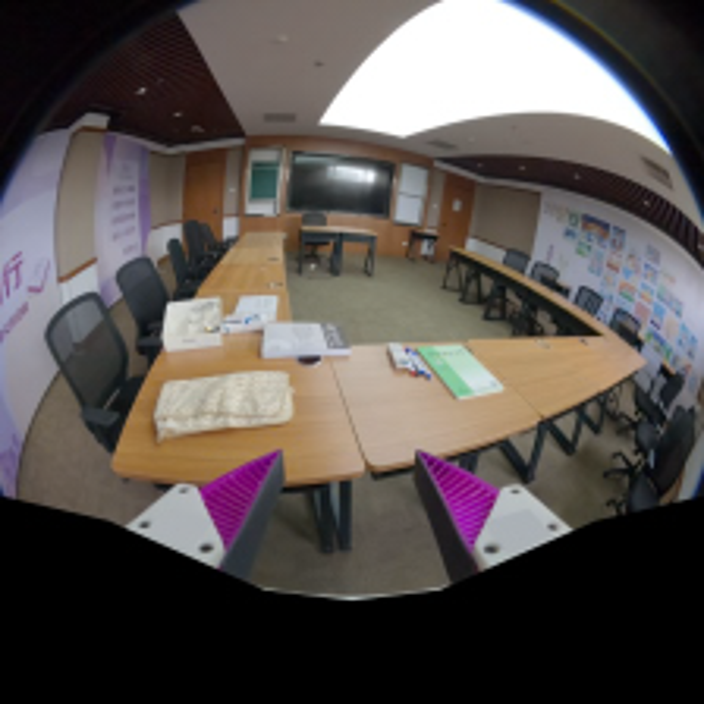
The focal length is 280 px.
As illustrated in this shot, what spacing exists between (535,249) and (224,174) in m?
6.862

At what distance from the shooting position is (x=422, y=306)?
3.654m

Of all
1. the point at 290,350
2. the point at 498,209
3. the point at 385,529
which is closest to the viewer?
the point at 290,350

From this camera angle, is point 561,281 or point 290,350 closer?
point 290,350

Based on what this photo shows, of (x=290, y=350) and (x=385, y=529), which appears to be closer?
(x=290, y=350)

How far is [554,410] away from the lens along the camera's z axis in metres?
0.747

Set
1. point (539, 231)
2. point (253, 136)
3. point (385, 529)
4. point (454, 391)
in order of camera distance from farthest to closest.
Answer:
point (539, 231)
point (253, 136)
point (385, 529)
point (454, 391)

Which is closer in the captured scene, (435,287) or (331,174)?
(435,287)

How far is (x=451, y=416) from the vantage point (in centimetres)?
69.4

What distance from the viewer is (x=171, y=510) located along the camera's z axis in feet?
0.235

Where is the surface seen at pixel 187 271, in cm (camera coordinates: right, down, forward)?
(-144.4, -69.2, 201.7)

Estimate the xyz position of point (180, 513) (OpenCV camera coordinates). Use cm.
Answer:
(-6.3, 6.0, 7.2)

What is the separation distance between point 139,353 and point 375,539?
170.3 centimetres

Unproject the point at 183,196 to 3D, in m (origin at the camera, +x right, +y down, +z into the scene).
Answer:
(-3.609, -3.312, 4.330)

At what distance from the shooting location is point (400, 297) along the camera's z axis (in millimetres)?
3872

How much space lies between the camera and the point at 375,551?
95.6 centimetres

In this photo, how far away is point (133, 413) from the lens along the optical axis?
0.527m

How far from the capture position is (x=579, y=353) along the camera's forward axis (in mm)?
1206

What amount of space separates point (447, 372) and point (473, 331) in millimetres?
2592

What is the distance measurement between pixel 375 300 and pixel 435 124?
284.3 centimetres

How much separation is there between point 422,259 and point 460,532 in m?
7.193

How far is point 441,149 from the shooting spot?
13.885 ft

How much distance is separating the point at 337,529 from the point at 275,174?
595.0 cm
